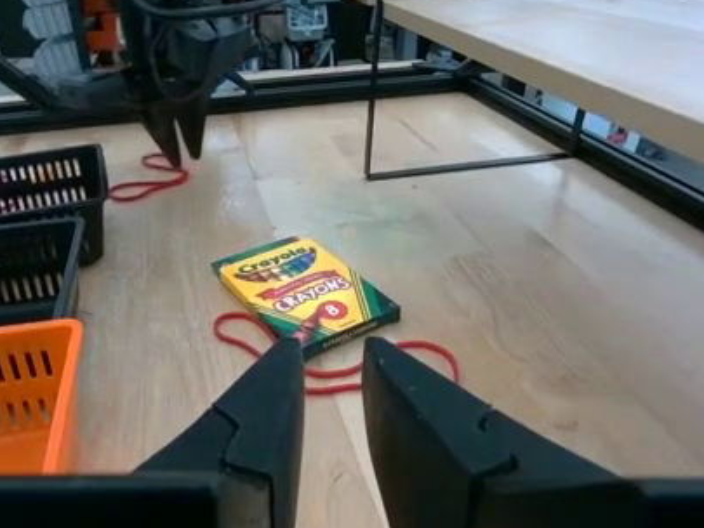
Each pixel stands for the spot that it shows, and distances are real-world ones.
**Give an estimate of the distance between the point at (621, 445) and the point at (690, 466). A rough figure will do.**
0.03 meters

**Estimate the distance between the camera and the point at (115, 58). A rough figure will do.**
0.42 meters

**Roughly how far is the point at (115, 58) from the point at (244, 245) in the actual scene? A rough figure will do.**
0.18 meters

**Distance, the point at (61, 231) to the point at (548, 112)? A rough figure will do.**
0.51 meters

